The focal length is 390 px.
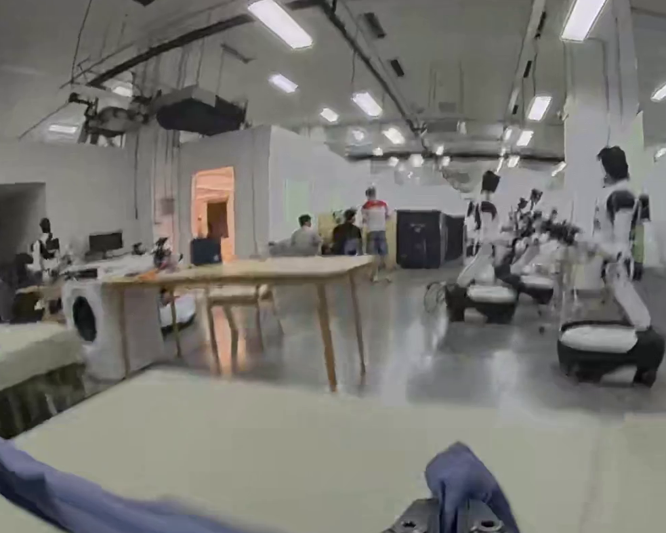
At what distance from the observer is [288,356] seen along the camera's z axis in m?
2.974

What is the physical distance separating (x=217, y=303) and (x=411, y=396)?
1905mm

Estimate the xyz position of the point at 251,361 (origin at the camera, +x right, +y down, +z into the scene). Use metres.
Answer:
(-0.649, 0.699, 2.895)

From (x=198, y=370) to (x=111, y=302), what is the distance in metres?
0.816

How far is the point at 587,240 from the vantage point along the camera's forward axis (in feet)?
5.902

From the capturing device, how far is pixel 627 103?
420.0cm

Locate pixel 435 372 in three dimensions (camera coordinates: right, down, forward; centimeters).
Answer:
(66.1, 68.8, 237.8)

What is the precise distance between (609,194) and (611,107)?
3.955 m

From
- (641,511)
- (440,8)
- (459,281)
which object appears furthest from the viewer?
(440,8)

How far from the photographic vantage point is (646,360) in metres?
1.638

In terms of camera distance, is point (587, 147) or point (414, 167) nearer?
point (587, 147)

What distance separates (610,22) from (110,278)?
6.920 metres

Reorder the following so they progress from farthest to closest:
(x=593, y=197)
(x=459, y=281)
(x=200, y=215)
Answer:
1. (x=200, y=215)
2. (x=593, y=197)
3. (x=459, y=281)

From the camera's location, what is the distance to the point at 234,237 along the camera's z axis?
24.659ft

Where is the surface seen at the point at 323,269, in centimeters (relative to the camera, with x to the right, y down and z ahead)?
(-4.9, 1.2, 196.4)

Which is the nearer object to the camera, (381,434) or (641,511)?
(641,511)

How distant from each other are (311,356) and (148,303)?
1348mm

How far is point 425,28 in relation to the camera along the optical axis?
6.366 meters

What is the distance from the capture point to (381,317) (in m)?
4.091

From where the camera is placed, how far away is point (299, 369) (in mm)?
2667

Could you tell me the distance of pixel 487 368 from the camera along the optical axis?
2.332m

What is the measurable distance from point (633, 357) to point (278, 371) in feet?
7.612
